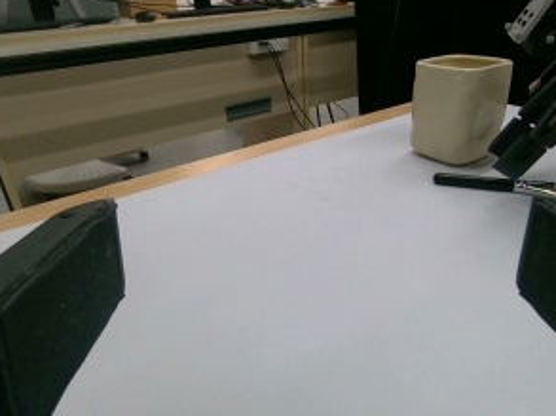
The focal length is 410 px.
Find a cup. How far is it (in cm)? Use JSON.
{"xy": [460, 94], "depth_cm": 42.2}
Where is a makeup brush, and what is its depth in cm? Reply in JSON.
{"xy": [524, 185], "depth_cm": 39.5}
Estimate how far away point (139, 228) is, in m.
0.380
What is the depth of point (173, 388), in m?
0.221
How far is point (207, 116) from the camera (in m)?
1.596
